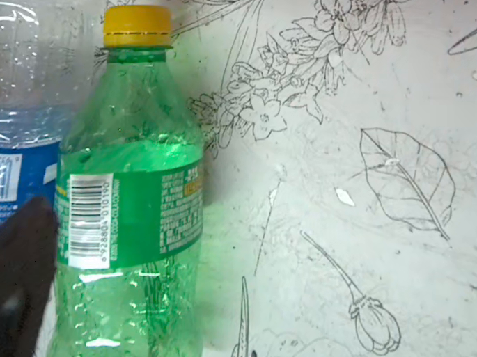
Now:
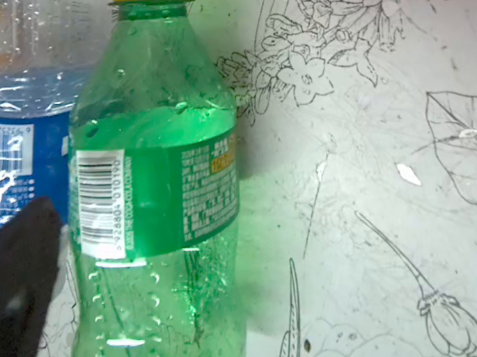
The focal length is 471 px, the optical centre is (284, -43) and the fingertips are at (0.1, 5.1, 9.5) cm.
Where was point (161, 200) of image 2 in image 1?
[143, 217]
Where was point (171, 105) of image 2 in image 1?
[154, 136]
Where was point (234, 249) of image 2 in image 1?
[194, 269]
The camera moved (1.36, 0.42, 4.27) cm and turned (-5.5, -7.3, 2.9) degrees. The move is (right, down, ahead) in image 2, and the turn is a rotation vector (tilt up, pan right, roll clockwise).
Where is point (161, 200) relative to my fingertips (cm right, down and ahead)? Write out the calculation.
Match in image 1: (143, 217)
Lens distortion: small
Corrected for the turn = (143, 217) rotated by (5.5, 7.3, -2.9) degrees = (222, 160)
Disparity in x = 222 - 161 = 61 px
Pixels from centre = 222 - 284 = -62 px
Depth = (focal length * move right - pixels from centre * move ahead) / disparity = (471 * 1.36 - (-62) * 4.27) / 61 = (640.56 - (-264.74)) / 61 = 905.3 / 61 = 14.8 cm
Right of the camera: about -3.9 cm
Down from the camera: about 7.2 cm
Offset = (right, down, depth) - fingertips = (-3.9, 7.2, 14.8) - (0.1, 5.1, 9.5) = (-4.0, 2.1, 5.3) cm
Is that point where the fingertips would close? no
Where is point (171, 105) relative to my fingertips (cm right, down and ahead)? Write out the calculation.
Match in image 1: (154, 136)
Lens distortion: small
Corrected for the turn = (154, 136) rotated by (5.5, 7.3, -2.9) degrees = (227, 87)
Disparity in x = 227 - 171 = 56 px
Pixels from centre = 227 - 284 = -57 px
Depth = (focal length * move right - pixels from centre * move ahead) / disparity = (471 * 1.36 - (-57) * 4.27) / 56 = (640.56 - (-243.39)) / 56 = 883.95 / 56 = 15.8 cm
Right of the camera: about -3.8 cm
Down from the camera: about 4.6 cm
Offset = (right, down, depth) - fingertips = (-3.8, 4.6, 15.8) - (0.1, 5.1, 9.5) = (-3.9, -0.5, 6.3) cm
Is that point where the fingertips would close? no
